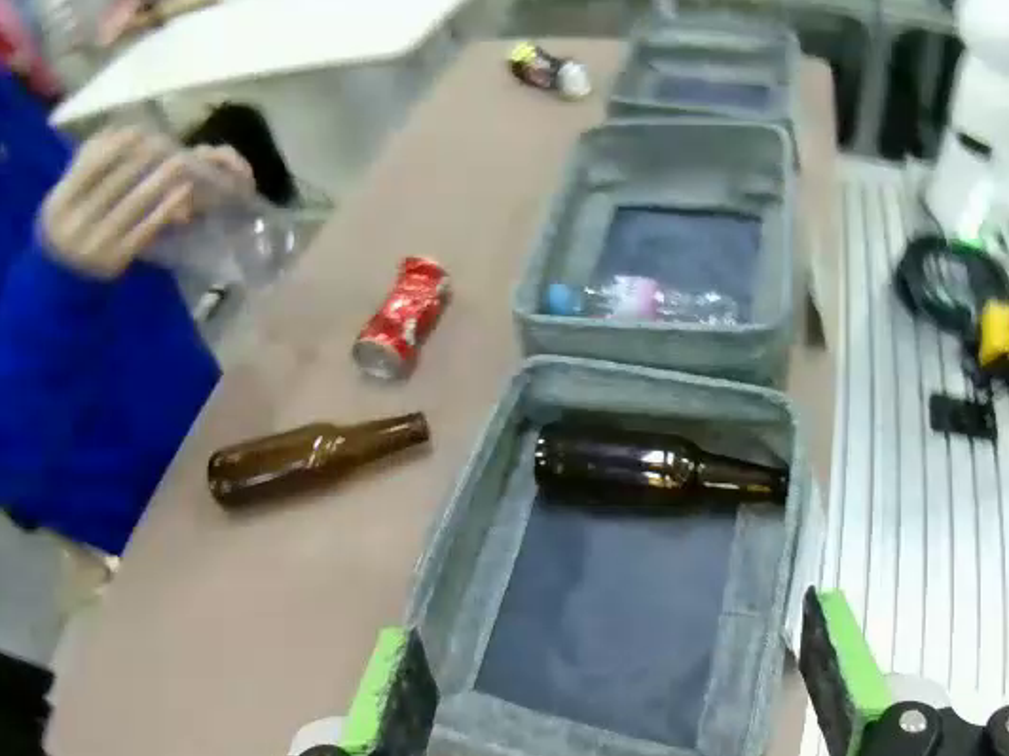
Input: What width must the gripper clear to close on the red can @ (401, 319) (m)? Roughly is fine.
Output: That'd be about 0.05 meters.
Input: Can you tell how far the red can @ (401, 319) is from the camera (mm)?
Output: It's 612 millimeters away.
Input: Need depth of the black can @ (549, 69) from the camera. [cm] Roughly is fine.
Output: Its depth is about 87 centimeters.
